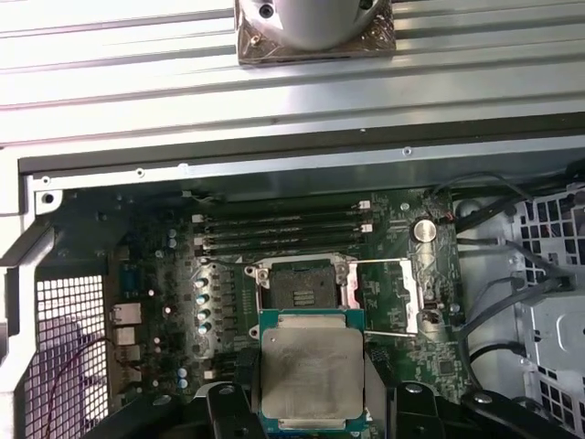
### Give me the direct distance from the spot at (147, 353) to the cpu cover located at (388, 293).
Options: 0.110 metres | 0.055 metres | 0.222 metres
0.222 metres

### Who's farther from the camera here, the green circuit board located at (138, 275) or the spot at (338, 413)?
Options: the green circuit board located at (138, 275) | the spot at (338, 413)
the green circuit board located at (138, 275)

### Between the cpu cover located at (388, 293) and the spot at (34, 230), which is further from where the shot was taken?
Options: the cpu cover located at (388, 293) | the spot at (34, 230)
the cpu cover located at (388, 293)

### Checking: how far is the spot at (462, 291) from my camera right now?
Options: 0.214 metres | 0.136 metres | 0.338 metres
0.338 metres

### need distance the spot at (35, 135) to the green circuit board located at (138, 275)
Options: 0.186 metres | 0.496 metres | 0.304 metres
0.186 metres

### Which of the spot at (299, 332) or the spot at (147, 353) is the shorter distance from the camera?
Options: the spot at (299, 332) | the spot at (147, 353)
the spot at (299, 332)

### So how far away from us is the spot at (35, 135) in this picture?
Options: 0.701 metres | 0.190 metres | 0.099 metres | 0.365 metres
0.365 metres

